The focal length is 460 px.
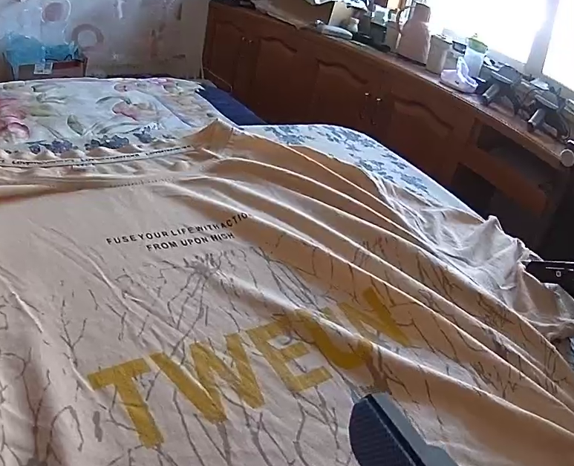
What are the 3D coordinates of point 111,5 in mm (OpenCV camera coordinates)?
(-721, -1045, 1769)

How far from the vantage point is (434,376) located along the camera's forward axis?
22.9 centimetres

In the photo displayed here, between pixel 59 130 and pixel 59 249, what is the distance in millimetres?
854

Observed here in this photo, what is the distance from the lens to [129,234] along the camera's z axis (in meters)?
0.275

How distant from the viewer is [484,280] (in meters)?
0.345

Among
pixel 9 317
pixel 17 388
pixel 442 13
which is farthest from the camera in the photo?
pixel 442 13

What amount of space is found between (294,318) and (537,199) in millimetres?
1198

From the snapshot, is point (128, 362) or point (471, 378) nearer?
point (128, 362)

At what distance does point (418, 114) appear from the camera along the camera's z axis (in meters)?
1.434

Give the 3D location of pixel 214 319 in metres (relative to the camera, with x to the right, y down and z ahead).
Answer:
(-0.038, 0.045, 0.236)

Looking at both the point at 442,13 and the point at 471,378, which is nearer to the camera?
the point at 471,378

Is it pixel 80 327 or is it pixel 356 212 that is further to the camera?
pixel 356 212

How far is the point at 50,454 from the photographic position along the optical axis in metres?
0.141

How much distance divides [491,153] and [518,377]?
119.7cm

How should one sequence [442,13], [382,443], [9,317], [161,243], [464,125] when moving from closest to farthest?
[382,443]
[9,317]
[161,243]
[464,125]
[442,13]

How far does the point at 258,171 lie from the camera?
38.3 cm

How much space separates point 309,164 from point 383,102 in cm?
123.2

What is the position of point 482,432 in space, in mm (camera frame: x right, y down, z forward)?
(111, 100, 213)

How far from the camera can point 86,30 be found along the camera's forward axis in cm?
176.3

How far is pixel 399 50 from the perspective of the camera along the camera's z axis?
1.681 meters

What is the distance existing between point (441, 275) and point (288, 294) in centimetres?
12.8

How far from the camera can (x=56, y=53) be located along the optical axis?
1.640 m

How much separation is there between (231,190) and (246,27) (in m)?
1.838
